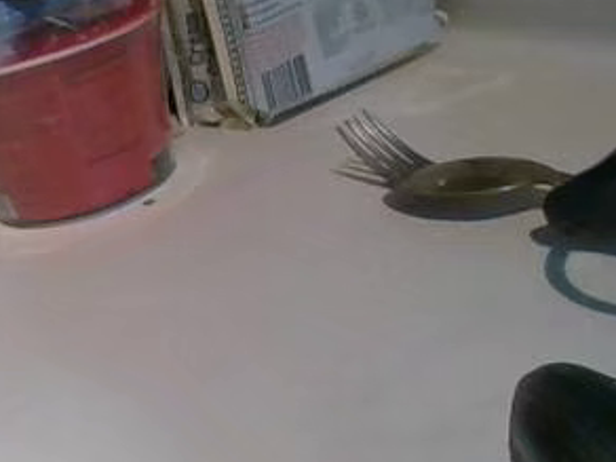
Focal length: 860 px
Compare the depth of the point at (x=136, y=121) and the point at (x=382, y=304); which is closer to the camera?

The point at (x=382, y=304).

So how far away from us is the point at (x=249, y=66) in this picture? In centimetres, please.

Approx. 45.6 cm.

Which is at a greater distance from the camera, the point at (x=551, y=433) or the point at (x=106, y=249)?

The point at (x=106, y=249).

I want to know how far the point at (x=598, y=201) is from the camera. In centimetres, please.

Approx. 28.0 cm.

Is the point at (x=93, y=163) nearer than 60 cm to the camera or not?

Yes.

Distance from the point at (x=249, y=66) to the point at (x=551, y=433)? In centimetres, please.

Approx. 38.0 cm.

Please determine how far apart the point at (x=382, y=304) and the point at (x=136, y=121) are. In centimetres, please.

Approx. 17.6 cm.

